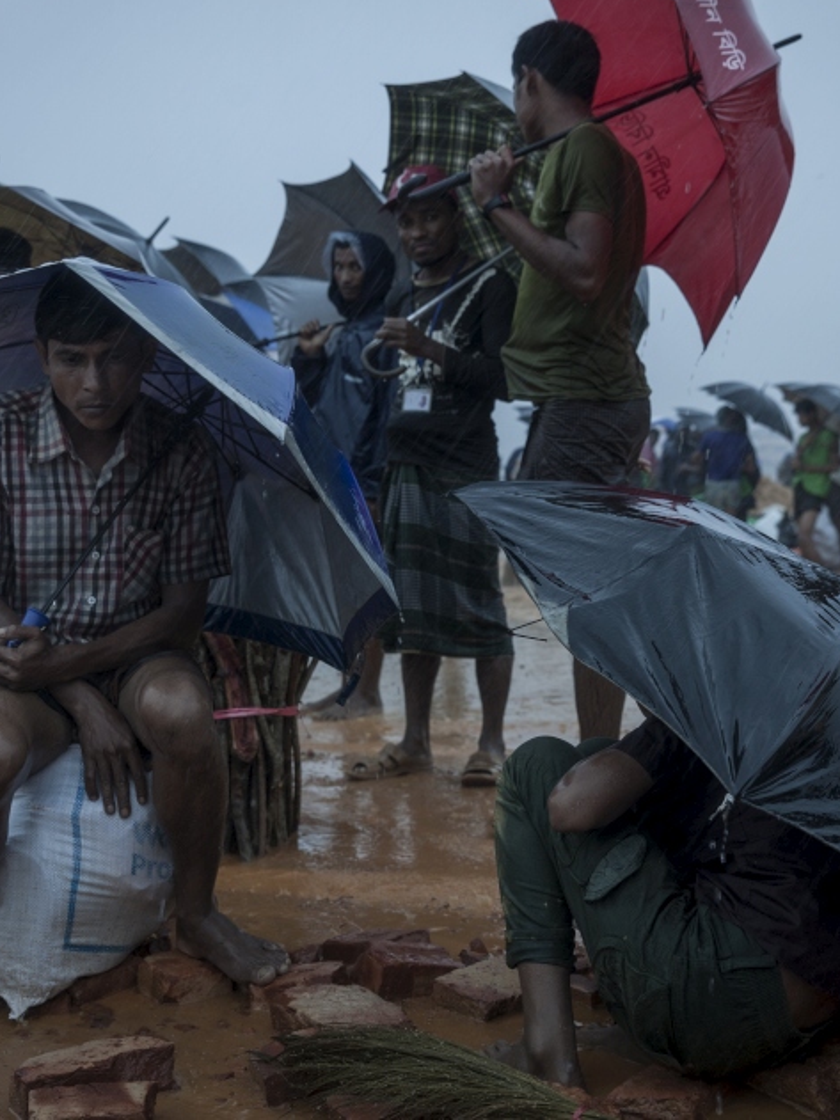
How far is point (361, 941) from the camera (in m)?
3.453
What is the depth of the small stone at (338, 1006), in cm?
300.4
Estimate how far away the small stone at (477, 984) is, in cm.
326.8
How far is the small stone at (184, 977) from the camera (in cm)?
339.1
